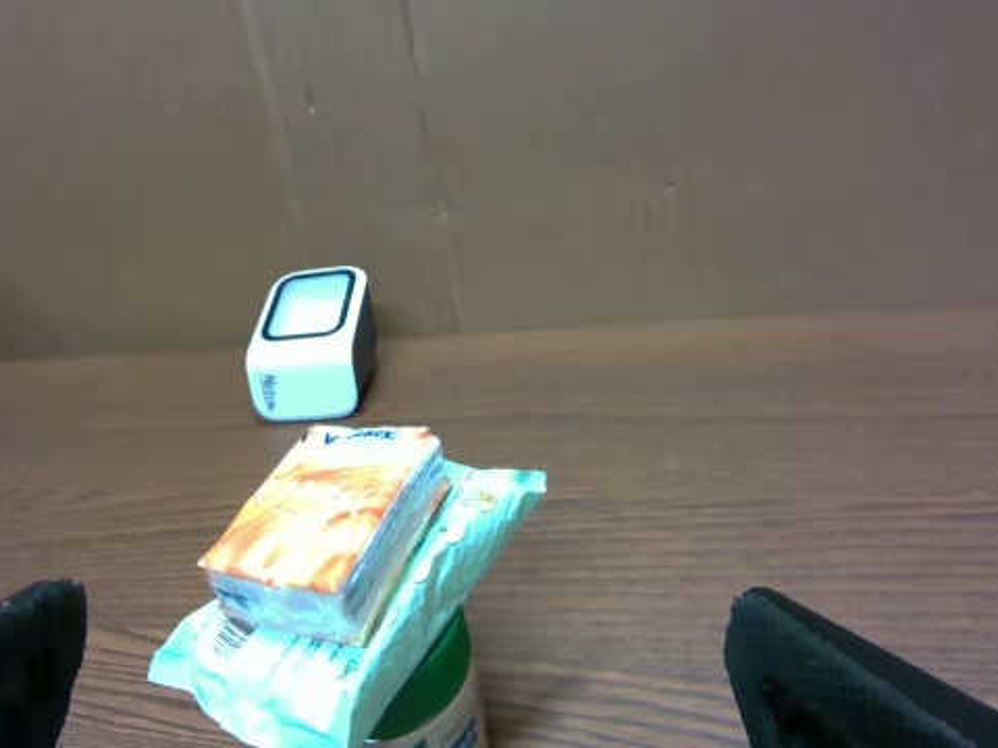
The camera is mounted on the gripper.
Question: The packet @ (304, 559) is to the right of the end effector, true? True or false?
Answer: false

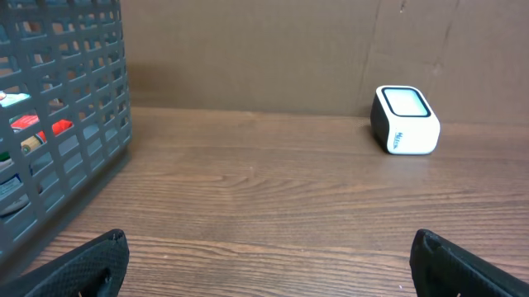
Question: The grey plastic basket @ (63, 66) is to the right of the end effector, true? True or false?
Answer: false

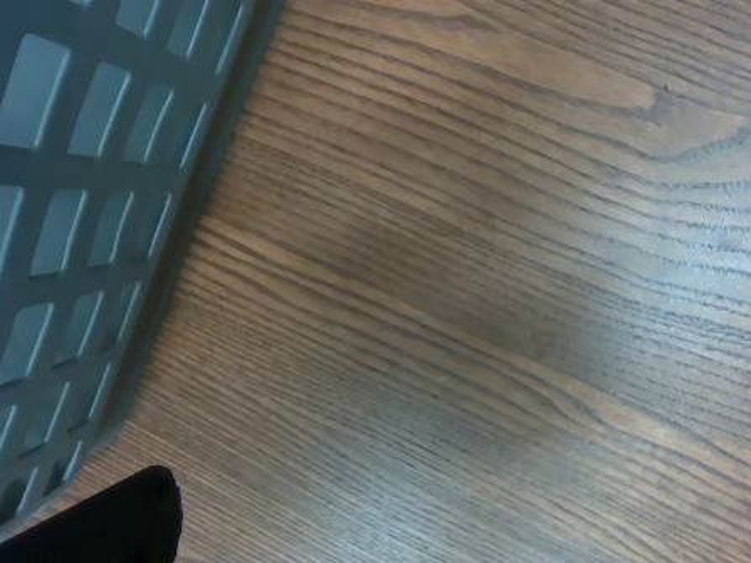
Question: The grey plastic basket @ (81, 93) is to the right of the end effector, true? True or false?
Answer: false

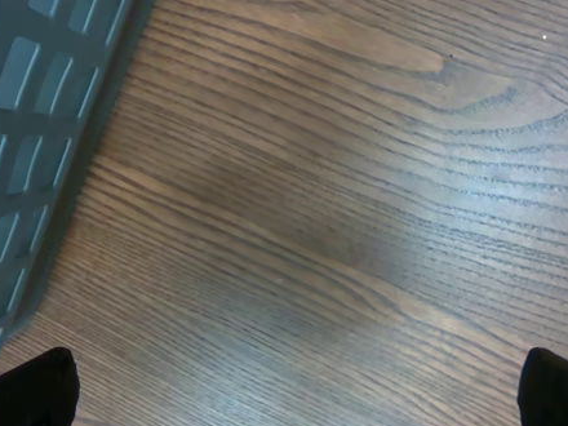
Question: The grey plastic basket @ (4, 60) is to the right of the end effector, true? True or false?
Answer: false

